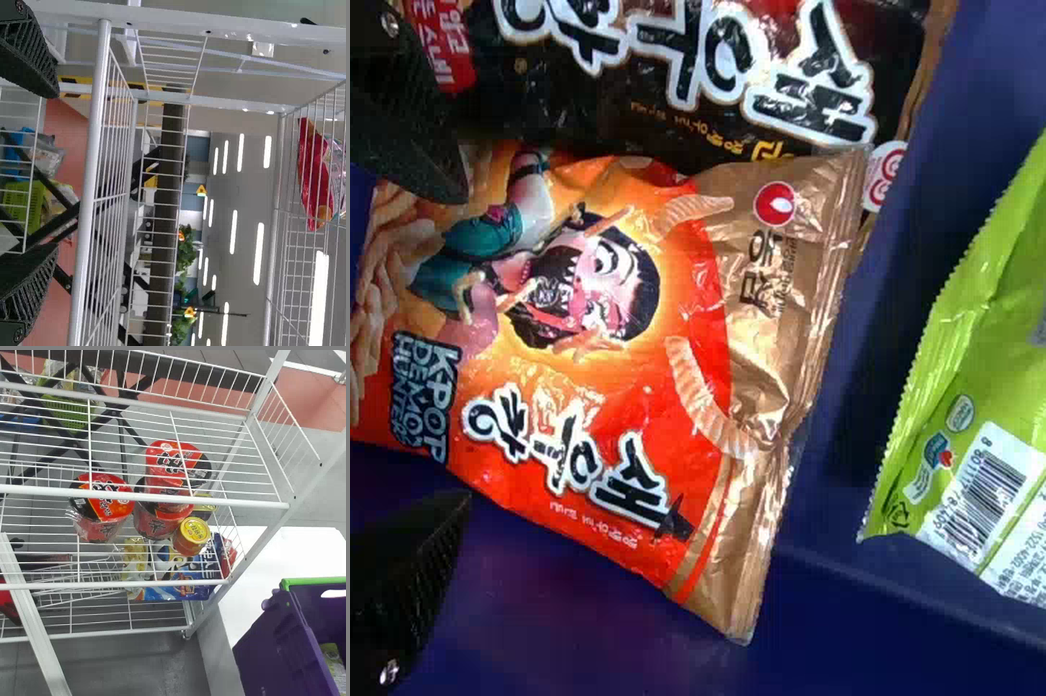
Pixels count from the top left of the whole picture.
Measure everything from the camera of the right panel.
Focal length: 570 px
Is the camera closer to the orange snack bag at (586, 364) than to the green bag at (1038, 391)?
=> No.
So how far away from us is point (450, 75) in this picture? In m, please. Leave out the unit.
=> 0.204
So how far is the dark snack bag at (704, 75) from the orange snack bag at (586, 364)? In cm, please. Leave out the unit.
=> 10.8
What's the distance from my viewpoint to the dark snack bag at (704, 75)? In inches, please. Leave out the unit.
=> 7.5
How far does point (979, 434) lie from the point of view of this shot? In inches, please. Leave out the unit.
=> 7.3
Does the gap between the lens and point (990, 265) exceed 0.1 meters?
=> Yes.
